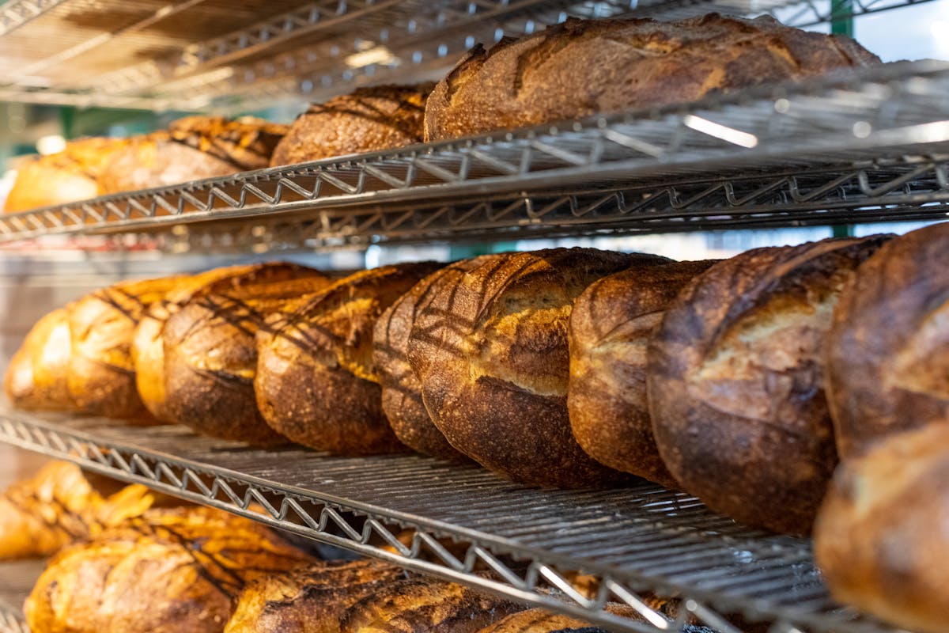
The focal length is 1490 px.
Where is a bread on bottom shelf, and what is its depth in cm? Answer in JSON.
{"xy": [750, 380], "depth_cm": 80.2}
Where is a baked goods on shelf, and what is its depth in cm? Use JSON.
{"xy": [622, 70], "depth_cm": 84.9}
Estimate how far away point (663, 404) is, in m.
0.822
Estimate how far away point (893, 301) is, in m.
0.734
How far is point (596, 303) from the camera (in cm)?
92.2
